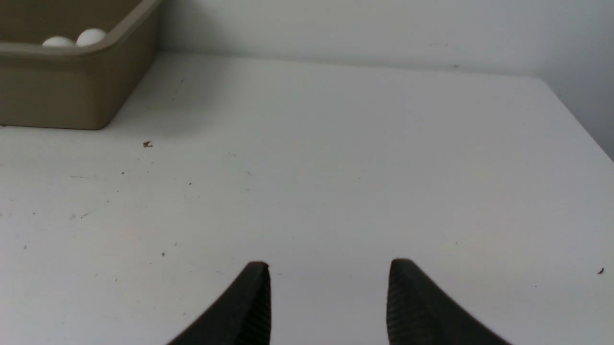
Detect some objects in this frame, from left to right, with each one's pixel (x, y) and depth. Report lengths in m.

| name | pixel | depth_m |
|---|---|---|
| white round object | [54, 41] | 0.475 |
| brown plastic bin | [83, 88] | 0.376 |
| white round object | [89, 37] | 0.494 |

